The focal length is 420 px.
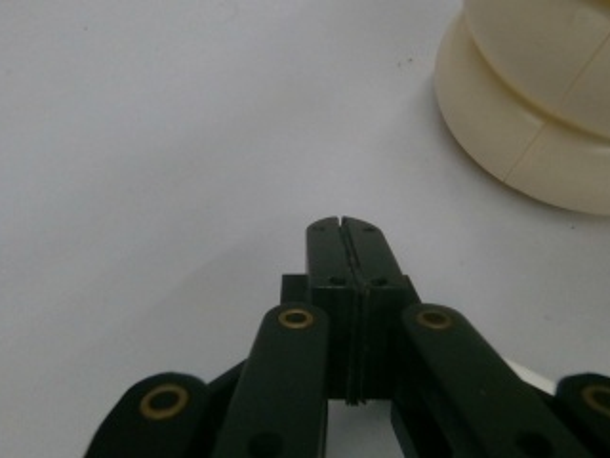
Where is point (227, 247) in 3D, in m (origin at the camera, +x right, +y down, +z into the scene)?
(-0.025, 0.006, 0.136)

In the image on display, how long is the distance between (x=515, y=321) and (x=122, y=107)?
162mm

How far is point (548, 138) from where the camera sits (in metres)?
0.118

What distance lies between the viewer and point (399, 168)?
5.95 inches

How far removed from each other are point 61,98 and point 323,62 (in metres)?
0.110

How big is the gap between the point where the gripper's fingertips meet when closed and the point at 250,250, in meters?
0.033

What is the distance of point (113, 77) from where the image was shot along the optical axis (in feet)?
0.570

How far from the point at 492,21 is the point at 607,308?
0.091 m

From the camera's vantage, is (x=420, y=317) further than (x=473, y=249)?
No

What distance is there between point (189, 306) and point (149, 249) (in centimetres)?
2.5

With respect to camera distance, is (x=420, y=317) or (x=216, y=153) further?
(x=216, y=153)

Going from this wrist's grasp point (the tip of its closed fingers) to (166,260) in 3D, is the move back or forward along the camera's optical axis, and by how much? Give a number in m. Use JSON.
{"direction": "forward", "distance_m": 0.020}

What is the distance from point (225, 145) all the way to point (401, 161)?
0.066 meters

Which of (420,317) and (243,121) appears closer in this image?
(420,317)

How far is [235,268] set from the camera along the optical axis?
133 mm

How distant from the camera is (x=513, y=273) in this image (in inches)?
5.21

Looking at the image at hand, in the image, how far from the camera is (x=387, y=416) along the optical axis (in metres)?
0.112

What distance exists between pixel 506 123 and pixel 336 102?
6.7 cm

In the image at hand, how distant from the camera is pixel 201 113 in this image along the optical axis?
164 millimetres

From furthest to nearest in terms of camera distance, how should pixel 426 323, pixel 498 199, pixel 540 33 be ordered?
1. pixel 498 199
2. pixel 540 33
3. pixel 426 323

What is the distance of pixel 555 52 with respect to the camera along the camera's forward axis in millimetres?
100

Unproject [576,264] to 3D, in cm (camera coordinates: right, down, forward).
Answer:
(8.7, 1.1, 13.4)

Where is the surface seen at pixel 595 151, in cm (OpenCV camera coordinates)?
(8.0, -2.1, 11.5)

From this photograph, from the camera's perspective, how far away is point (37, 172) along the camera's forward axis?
0.493ft

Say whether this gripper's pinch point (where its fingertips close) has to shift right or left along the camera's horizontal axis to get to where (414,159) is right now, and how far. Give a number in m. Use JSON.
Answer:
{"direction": "right", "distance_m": 0.033}

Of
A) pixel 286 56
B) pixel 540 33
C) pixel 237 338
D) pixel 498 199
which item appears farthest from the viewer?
pixel 286 56

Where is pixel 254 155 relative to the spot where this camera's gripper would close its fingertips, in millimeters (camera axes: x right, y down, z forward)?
(-26, -35, 40)
